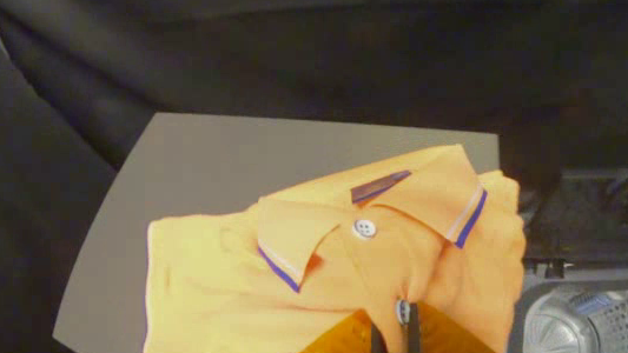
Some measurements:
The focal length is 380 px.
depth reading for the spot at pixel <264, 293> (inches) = 5.9
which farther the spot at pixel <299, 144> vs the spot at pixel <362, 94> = spot at pixel <362, 94>
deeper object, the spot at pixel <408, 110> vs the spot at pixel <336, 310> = spot at pixel <408, 110>
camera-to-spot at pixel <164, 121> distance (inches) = 15.0
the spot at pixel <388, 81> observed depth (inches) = 27.2
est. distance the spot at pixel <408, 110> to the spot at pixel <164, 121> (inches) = 20.8
